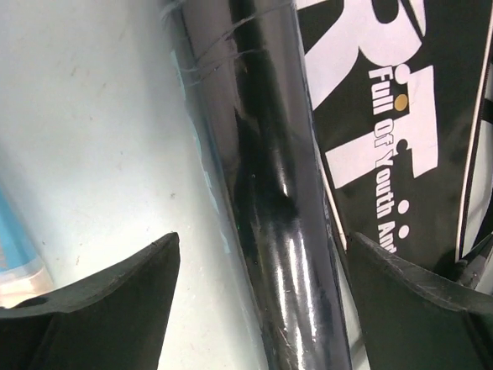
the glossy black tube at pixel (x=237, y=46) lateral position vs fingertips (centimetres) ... left by 1.1
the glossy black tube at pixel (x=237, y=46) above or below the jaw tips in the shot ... above
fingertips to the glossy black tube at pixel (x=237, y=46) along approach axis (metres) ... 0.062
